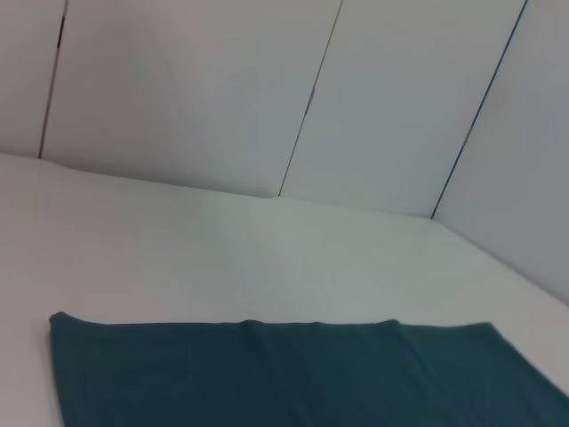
What distance separates the surface at (345, 114) from the camera? Round it. Say it as you would aloud.
=> ninety-five centimetres
What distance separates the surface at (488, 51) from the camera? Round it. Say it as you would aloud.
=> one hundred three centimetres
What distance separates the surface at (316, 265) from the camera? Round it. Say it as you would aloud.
=> seventy-three centimetres
What distance separates the surface at (202, 409) from the camera? Round it. Say it as you would aloud.
=> forty-one centimetres
What distance separates the surface at (308, 374) from the camera? Round it. Say it as you would aloud.
=> forty-nine centimetres
What distance separates the surface at (300, 286) from the camera? Round it. Say it as you would aloud.
=> sixty-six centimetres
distance from camera to the surface at (345, 190)? Round it. Say it as you would aloud.
=> one hundred three centimetres
